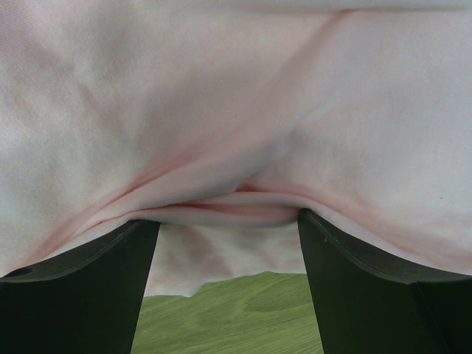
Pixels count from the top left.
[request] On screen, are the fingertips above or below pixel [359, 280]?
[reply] Above
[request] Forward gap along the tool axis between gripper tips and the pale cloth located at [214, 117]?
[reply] About 2.6 cm
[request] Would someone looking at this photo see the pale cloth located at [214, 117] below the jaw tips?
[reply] No
